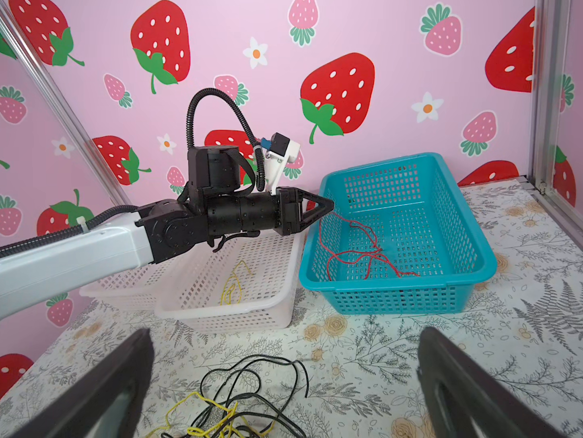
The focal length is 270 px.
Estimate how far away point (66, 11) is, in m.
0.706
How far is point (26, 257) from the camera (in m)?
0.277
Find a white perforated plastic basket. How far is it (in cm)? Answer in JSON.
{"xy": [264, 259], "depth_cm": 65.2}
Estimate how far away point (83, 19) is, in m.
0.707
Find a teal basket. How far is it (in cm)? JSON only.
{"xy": [401, 195], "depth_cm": 63.9}
